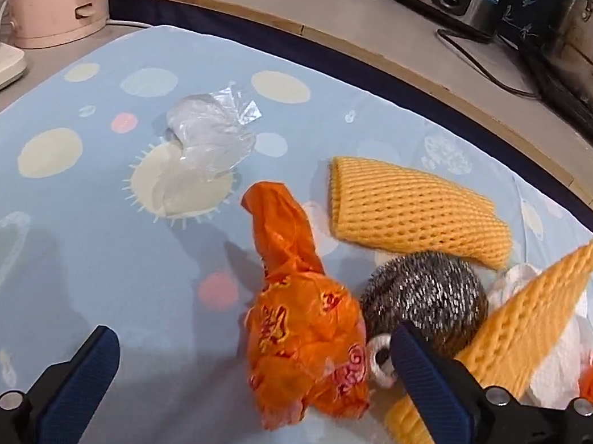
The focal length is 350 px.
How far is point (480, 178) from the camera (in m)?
0.26
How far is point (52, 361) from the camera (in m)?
0.13
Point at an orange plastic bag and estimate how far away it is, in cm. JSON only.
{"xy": [300, 327], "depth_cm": 11.7}
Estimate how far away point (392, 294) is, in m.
0.13
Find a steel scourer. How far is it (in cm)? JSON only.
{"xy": [424, 296], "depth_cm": 12.9}
